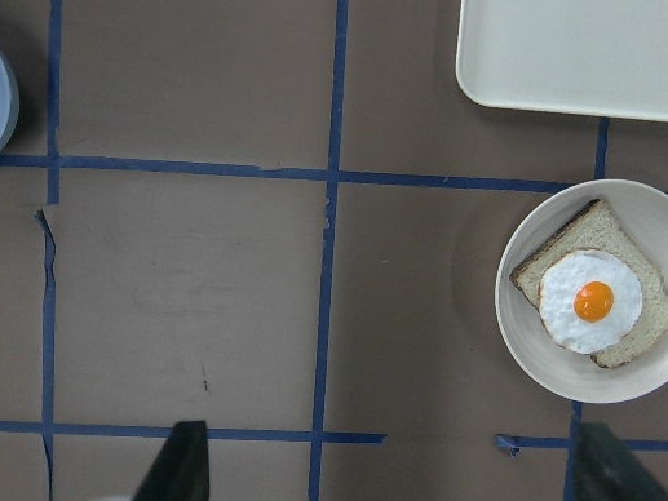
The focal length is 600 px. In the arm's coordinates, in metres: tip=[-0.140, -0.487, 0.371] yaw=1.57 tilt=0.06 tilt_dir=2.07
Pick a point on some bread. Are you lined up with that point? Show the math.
Bread: pixel (596, 229)
Where the gripper would land: (332, 253)
Gap right in the image ≈ 0.231 m
Gap up in the image ≈ 0.020 m
Image right, in the arm's axes = (cos(yaw), sin(yaw)) = (cos(1.57), sin(1.57)) = (0.001, 1.000)
Image up, in the arm's axes = (-sin(yaw), cos(yaw)) = (-1.000, 0.001)
Move = gap right × image right + gap up × image up = 0.231 × (0.001, 1.000) + 0.020 × (-1.000, 0.001) = (-0.020, 0.231) m
Goal = tip + move = (-0.140, -0.487) + (-0.020, 0.231) = (-0.160, -0.256) m
Distance to move = √((-0.020)² + 0.231²) = 0.232 m
Lined up (within 0.02 m)? 0.232 ≥ 0.02, so no
